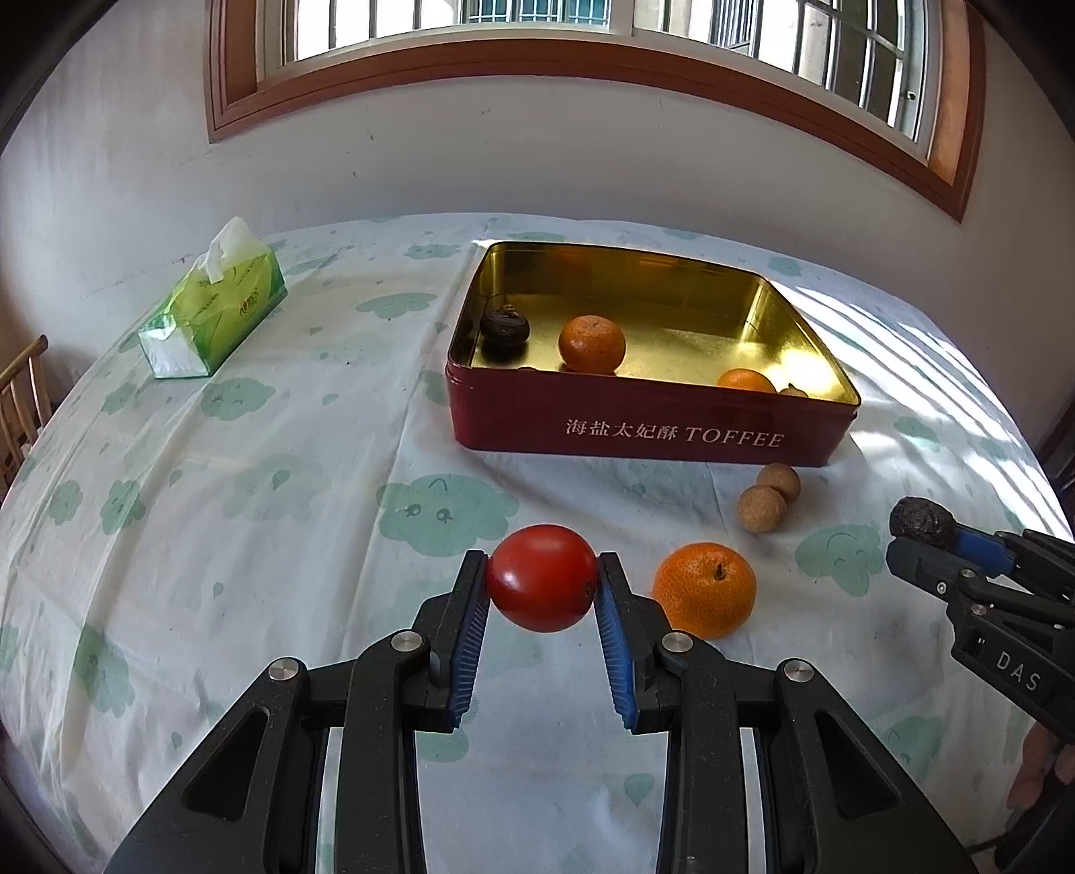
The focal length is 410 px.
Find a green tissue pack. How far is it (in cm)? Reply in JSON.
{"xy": [233, 286], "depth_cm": 26.6}
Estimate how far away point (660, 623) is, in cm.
8.2
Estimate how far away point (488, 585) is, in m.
0.108
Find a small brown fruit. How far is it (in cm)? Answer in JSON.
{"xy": [759, 508], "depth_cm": 17.6}
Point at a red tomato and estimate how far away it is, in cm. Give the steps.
Location: (543, 569)
Edges: (542, 524), (542, 631)
Apparent size = 631 - 524 = 107 px
True size ≈ 2.9 cm
Distance from the camera = focal length * true size / apparent size = 410 * 2.9 / 107 = 11.1 cm
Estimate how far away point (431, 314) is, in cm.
30.7
